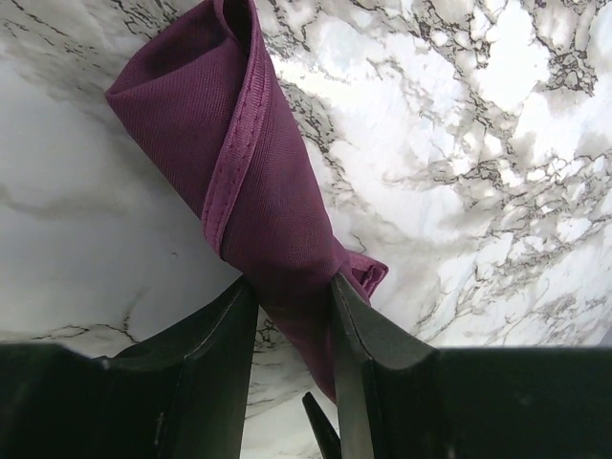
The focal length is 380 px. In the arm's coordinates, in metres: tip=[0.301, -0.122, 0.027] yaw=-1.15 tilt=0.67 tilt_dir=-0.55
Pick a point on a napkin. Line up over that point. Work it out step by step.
Napkin: pixel (198, 99)
Going straight down, the gripper lands at: (292, 281)
Offset right in the picture ≈ -0.029 m
Offset up in the picture ≈ 0.073 m
Picture right, in the arm's axes = (cos(yaw), sin(yaw)) = (cos(-1.15), sin(-1.15)) = (0.408, -0.913)
Picture up, in the arm's axes = (-sin(yaw), cos(yaw)) = (0.913, 0.408)
Move = offset right × picture right + offset up × picture up = -0.029 × (0.408, -0.913) + 0.073 × (0.913, 0.408) = (0.055, 0.056) m
Target = tip + move = (0.301, -0.122) + (0.055, 0.056) = (0.356, -0.066) m
Length of the move = √(0.055² + 0.056²) = 0.078 m
Lined up to begin with (within 0.02 m)? 0.078 ≥ 0.02, so no
